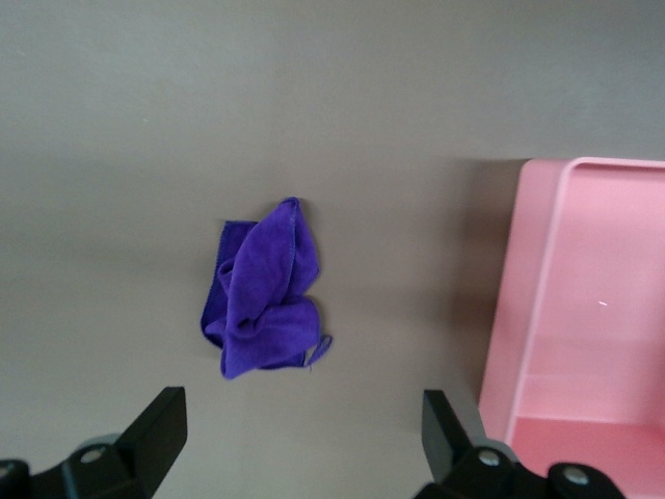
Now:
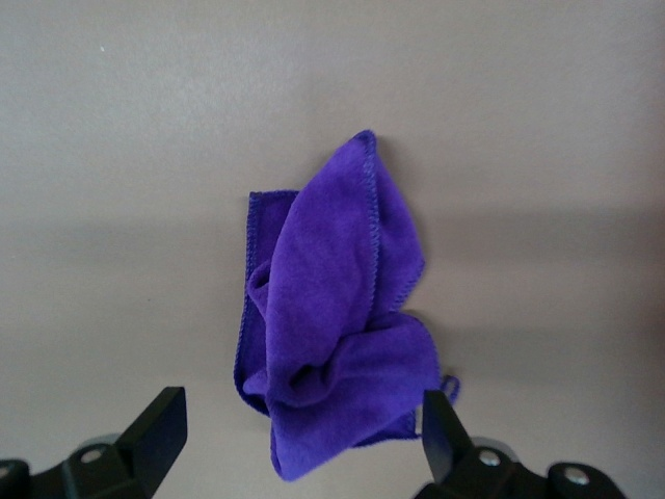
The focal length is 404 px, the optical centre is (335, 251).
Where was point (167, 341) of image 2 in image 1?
[160, 297]
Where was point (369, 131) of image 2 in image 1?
[296, 198]
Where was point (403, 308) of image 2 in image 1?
[304, 293]
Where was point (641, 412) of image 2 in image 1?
[426, 363]
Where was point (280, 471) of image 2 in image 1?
[224, 372]
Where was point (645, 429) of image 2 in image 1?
[427, 372]
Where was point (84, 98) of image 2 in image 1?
[128, 146]
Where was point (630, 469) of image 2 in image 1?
[417, 393]
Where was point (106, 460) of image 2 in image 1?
on the gripper
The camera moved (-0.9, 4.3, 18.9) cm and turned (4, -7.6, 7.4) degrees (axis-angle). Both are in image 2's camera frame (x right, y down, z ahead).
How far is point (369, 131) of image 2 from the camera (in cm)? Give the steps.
Same point in image 1: (296, 198)
Lens distortion: small
Without the rotation = (296, 198) rotated by (-4, 7.6, -7.4) degrees = (345, 229)
Parallax in y = 229 − 131 = 98 px
Pixels from centre = 229 − 251 = -22 px
Depth = (focal length × move down − pixels from centre × move ahead) ÷ parallax = (404 × 4.3 − (-22) × 18.9) ÷ 98 = (1737.2 − (-415.8)) ÷ 98 = 2153 ÷ 98 = 22.0 cm
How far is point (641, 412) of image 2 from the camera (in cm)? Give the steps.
Same point in image 1: (426, 363)
Lens distortion: small
Without the rotation = (426, 363) rotated by (-4, 7.6, -7.4) degrees = (504, 382)
Parallax in x = 504 − 641 = -137 px
Pixels from centre = 504 − 335 = 169 px
Depth = (focal length × move right − pixels from centre × move ahead) ÷ parallax = (404 × (-0.9) − 169 × 18.9) ÷ (-137) = (-363.6 − 3194.1) ÷ (-137) = -3557.7 ÷ (-137) = 26.0 cm
